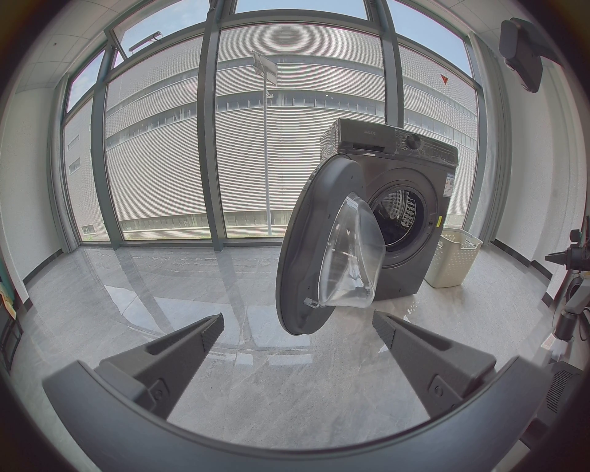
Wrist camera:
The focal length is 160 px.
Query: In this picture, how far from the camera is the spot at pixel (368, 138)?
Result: 45.8 centimetres or so.
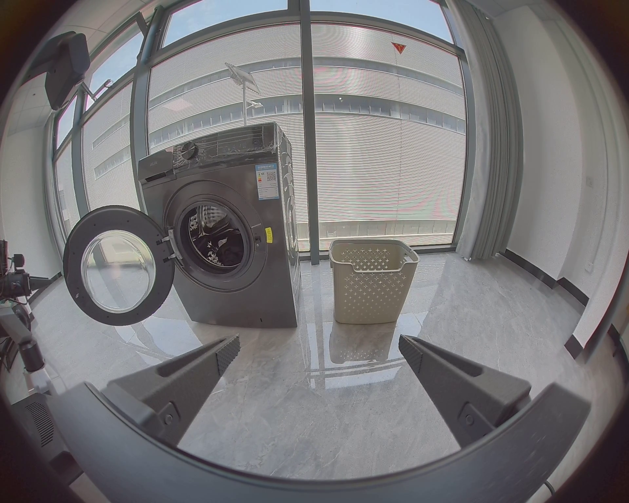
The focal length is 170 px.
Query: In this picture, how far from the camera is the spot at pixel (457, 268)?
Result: 116.4 centimetres or so.
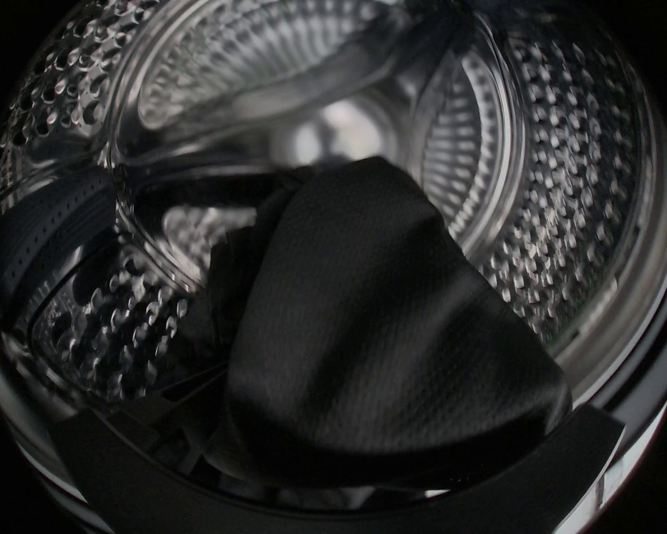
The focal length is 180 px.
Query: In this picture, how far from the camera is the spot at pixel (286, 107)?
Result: 10.0 centimetres or so.
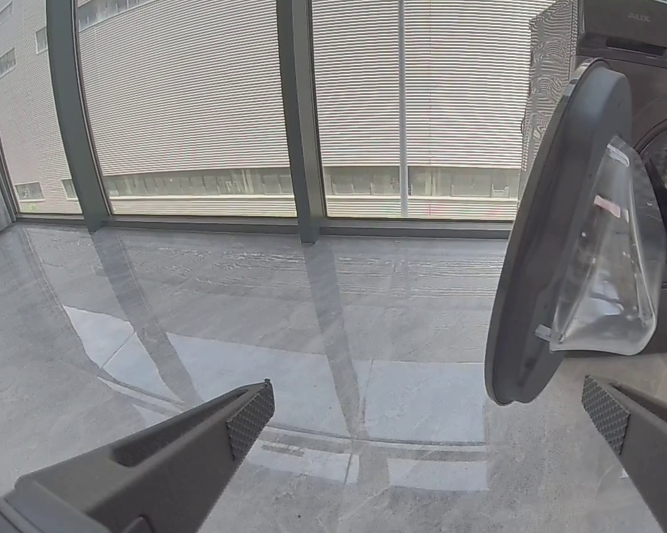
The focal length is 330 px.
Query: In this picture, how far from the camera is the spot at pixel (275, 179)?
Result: 151.4 centimetres or so.
